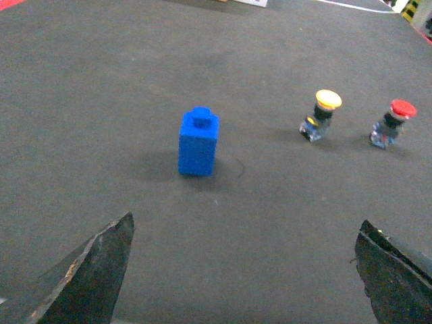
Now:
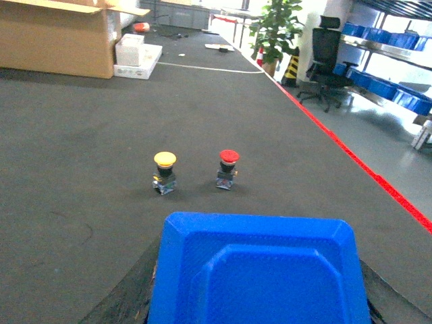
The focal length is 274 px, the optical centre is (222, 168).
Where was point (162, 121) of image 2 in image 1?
[291, 57]
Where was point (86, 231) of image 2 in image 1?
[237, 166]
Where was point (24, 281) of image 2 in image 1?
[188, 206]
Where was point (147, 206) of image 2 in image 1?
[296, 150]
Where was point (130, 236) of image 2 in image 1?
[284, 181]
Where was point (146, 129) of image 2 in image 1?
[275, 63]
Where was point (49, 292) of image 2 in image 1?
[214, 224]
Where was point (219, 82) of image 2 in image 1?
[346, 20]
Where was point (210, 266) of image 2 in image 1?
moved
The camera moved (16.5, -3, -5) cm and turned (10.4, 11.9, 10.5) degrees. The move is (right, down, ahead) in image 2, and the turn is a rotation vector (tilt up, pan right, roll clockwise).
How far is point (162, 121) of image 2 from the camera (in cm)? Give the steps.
Same point in image 1: (291, 57)
Lens distortion: small
With the camera's turn undone = (291, 57) rotated by (-10.4, -11.9, -10.5) degrees = (216, 108)
Shift in x = 216 - 162 = 54 px
Pixels from centre = 216 - 222 = -6 px
Depth = (focal length * move right - pixels from centre * move ahead) / shift = (274 * 16.5 - (-6) * (-5)) / 54 = (4521 - 30) / 54 = 4491 / 54 = 83.2 cm
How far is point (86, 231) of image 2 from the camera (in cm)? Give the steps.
Same point in image 1: (237, 166)
Lens distortion: small
With the camera's turn undone = (237, 166) rotated by (-10.4, -11.9, -10.5) degrees = (184, 219)
Shift in x = 184 - 86 = 98 px
Pixels from centre = 184 - 222 = -38 px
Depth = (focal length * move right - pixels from centre * move ahead) / shift = (274 * 16.5 - (-38) * (-5)) / 98 = (4521 - 190) / 98 = 4331 / 98 = 44.2 cm
